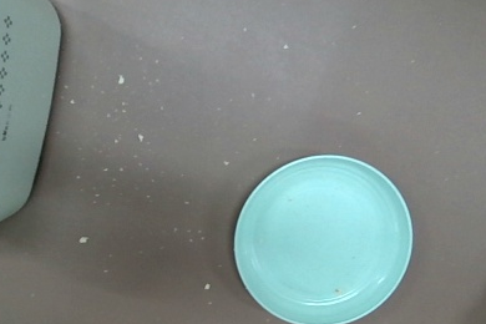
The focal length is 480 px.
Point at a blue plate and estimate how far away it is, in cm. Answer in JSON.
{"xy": [323, 229], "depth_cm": 55.0}
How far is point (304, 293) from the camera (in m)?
0.561
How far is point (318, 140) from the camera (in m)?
0.539
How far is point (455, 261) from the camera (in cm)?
56.7
